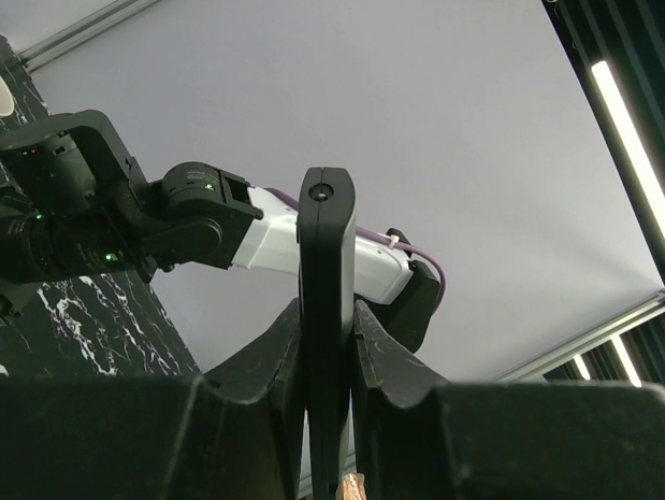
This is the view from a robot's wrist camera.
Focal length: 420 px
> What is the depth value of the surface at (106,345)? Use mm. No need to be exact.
Roughly 575 mm.
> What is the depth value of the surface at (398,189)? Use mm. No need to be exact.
Roughly 856 mm.
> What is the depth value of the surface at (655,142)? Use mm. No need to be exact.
Roughly 2148 mm.
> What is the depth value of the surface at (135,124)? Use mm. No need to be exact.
Roughly 832 mm.
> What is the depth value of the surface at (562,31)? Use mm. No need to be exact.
Roughly 2409 mm.
